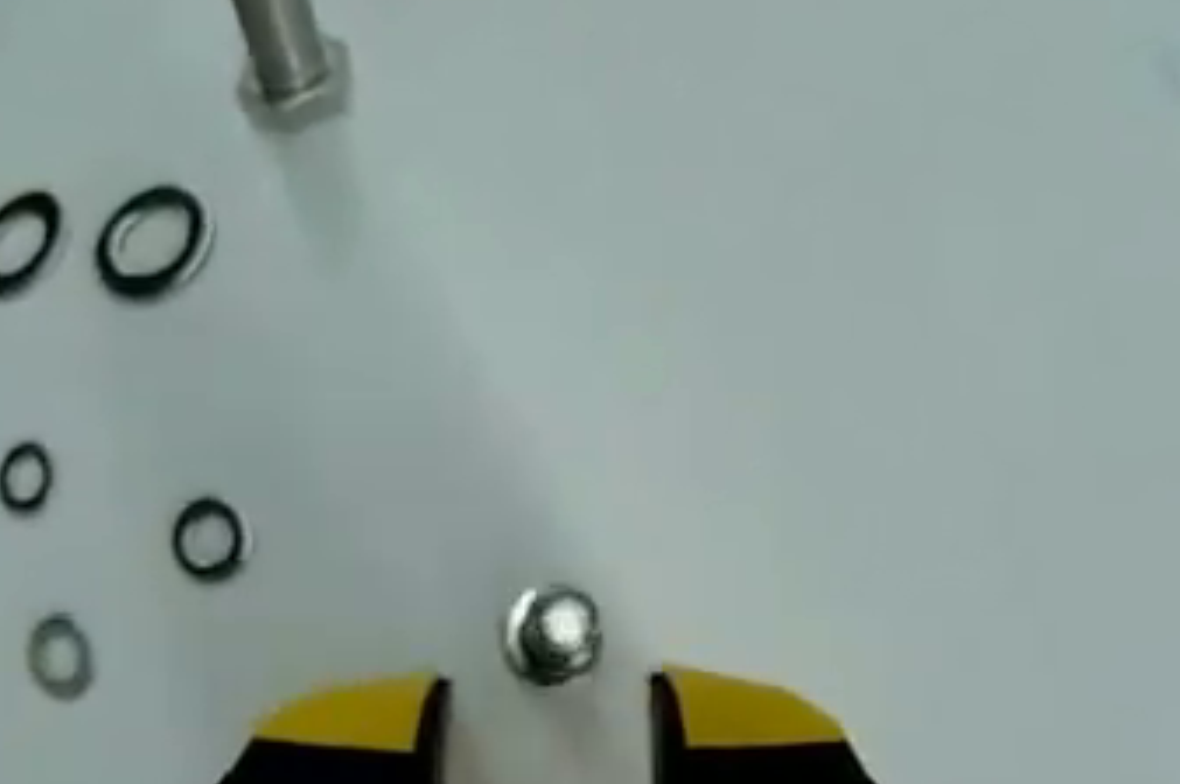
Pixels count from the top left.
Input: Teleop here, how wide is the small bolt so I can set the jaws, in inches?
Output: 0.7in
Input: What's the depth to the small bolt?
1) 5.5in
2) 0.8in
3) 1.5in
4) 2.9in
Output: 1)
